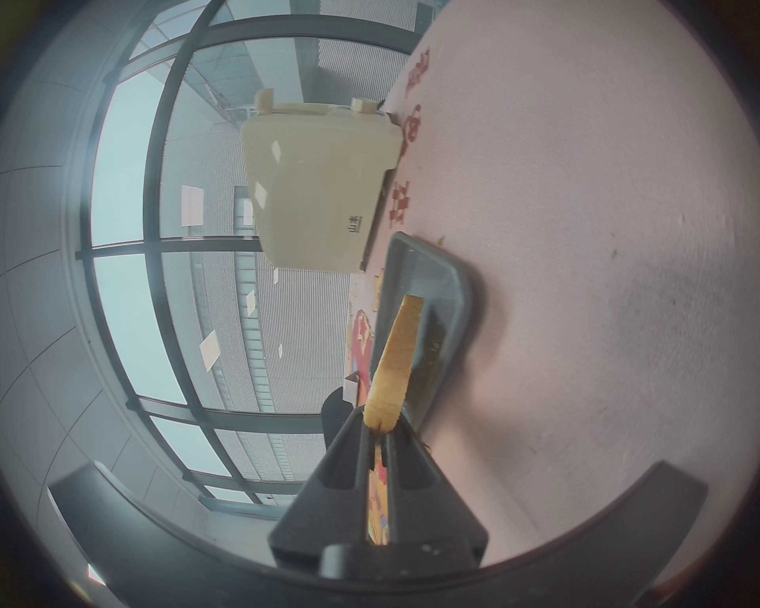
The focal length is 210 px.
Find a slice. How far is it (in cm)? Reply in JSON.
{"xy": [396, 356], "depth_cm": 8.3}
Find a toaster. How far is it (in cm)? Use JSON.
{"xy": [317, 190], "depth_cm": 20.2}
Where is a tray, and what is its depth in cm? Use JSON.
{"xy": [447, 293], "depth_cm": 10.2}
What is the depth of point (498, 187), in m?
0.07
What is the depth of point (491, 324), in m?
0.08
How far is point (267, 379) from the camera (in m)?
1.43
